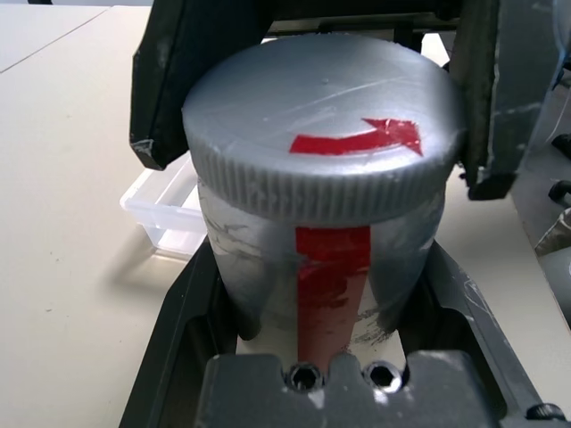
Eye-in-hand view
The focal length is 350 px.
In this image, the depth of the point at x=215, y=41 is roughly 8.4 centimetres.
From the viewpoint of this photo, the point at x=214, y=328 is 8.2 centimetres away.
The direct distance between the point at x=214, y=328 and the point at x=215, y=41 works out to 6.8 centimetres.
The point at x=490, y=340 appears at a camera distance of 7.0 centimetres.
